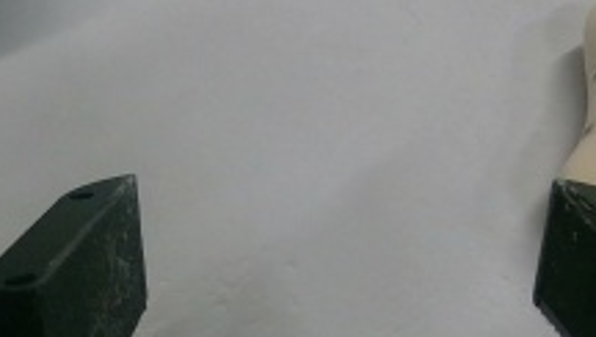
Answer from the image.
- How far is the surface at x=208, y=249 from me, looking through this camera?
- approximately 14.4 cm
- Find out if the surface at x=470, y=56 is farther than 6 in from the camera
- yes
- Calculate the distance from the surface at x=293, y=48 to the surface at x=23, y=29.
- approximately 7.4 cm
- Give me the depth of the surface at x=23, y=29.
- approximately 16.7 cm
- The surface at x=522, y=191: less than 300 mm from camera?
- yes
